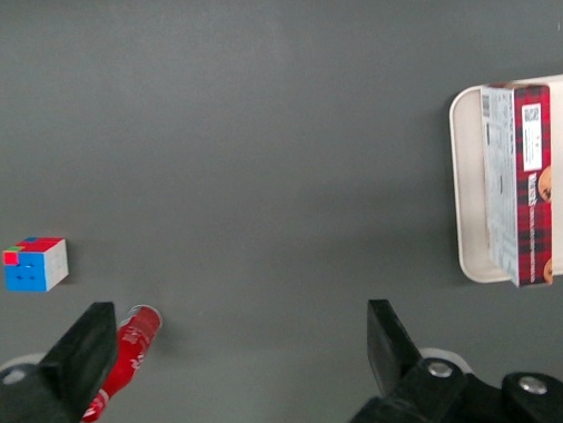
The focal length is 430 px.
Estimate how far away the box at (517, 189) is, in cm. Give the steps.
True span ~ 23.4 cm
Opposite edges: (515, 83), (519, 285)
Apparent span = sqrt((519 - 515)**2 + (285 - 83)**2) = 202 px
Depth = focal length * true span / apparent span = 430 * 23.4 / 202 = 49.8 cm
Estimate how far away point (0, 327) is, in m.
0.638
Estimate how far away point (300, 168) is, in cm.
58.1
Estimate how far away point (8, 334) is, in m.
0.639
